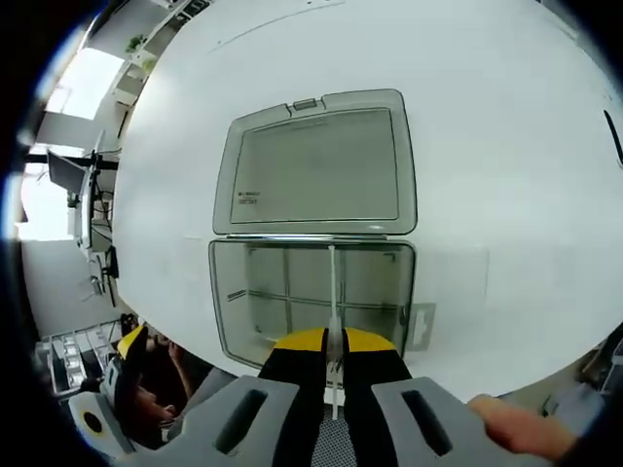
At what distance from the camera does point (162,304) appear?
Answer:
around 26.6 cm
For this photo, is point (308,147) or point (251,331) closer to the camera?
Answer:
point (308,147)
Can you measure point (377,115) to point (308,147)?
Answer:
around 6.3 cm
Distance of point (377,115) from the lens?
Answer:
around 13.9 cm
how far is point (251,331) from point (385,336) in real life
Answer:
around 14.4 cm
What is the distance between the camera and point (425,335)?
Answer:
around 11.6 cm
Are the camera and point (385,336) separated by more than 40 cm?
Answer:
nope
In this photo, does point (304,138) lie less than 20 cm from the point the shot was taken from?
Answer:
yep
